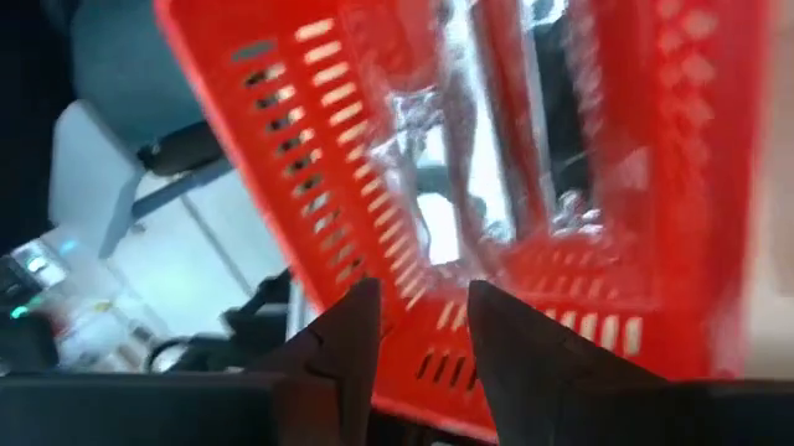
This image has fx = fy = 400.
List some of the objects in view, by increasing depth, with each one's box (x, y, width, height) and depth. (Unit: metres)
- clear plastic package: [517, 0, 86, 237]; 0.112 m
- clear plastic package: [370, 0, 150, 284]; 0.137 m

